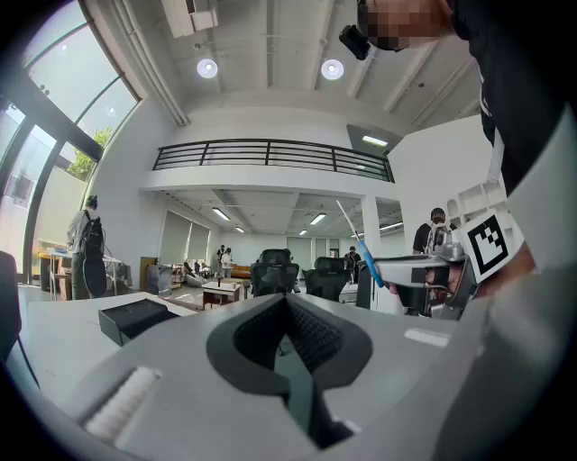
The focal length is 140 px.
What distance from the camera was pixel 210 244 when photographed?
625.6cm

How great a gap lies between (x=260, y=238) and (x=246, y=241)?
696 millimetres

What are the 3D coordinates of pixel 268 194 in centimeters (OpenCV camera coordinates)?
(-40.5, -83.0, 331.7)

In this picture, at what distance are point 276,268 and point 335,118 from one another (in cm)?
438.9

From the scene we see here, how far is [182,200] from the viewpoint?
386.8 cm

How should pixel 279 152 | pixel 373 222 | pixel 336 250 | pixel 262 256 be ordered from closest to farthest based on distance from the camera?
pixel 262 256, pixel 373 222, pixel 279 152, pixel 336 250

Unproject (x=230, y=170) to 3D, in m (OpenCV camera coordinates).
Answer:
(-1.087, -1.144, 2.524)

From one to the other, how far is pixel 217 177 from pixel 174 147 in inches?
78.69

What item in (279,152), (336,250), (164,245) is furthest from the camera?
(336,250)

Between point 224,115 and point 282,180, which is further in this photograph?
point 224,115

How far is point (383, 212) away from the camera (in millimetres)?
4112

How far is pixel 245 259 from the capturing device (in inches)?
252.54

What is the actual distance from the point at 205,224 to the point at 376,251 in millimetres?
6535

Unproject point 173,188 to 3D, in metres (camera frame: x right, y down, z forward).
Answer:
(-2.577, -0.903, 2.598)

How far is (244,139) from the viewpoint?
281.7cm

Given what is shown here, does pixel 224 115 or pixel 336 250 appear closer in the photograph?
pixel 224 115

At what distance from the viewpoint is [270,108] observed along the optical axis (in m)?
3.121

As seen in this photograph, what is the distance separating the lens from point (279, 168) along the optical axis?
2565 millimetres

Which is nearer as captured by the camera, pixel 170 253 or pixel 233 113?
pixel 233 113

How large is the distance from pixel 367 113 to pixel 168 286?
750.7 centimetres

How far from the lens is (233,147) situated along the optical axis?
284.3 centimetres

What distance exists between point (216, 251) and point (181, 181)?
178.63 inches

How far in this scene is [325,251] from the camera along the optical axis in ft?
20.141
